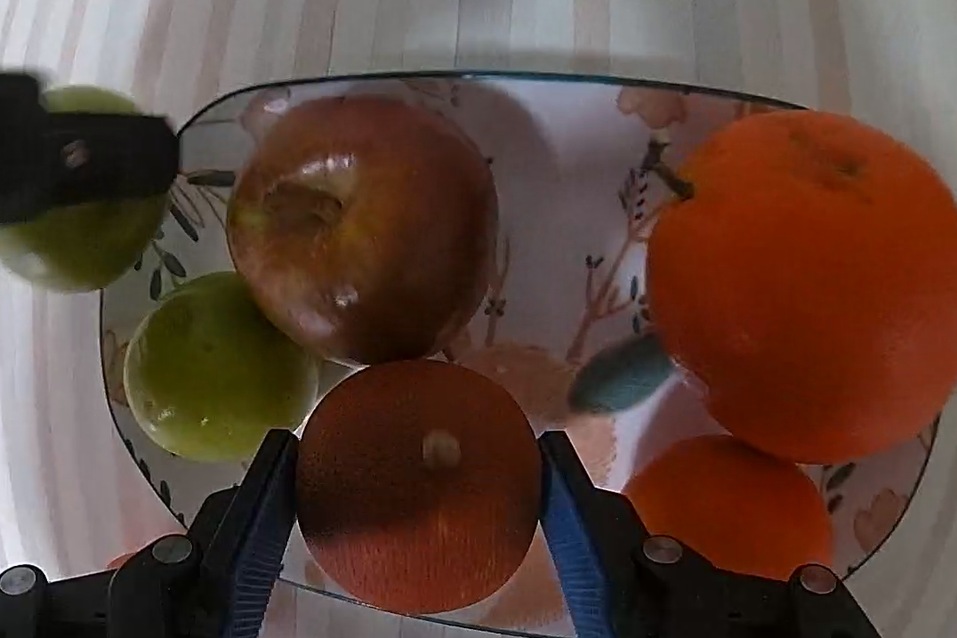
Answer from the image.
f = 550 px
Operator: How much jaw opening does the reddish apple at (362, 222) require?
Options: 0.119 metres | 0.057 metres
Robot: 0.057 metres
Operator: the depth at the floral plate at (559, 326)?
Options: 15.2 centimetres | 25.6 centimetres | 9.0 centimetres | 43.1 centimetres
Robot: 15.2 centimetres
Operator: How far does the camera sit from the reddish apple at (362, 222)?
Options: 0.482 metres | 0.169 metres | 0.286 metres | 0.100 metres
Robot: 0.100 metres
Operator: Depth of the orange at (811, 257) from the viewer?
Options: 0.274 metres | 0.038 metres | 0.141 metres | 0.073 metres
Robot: 0.073 metres
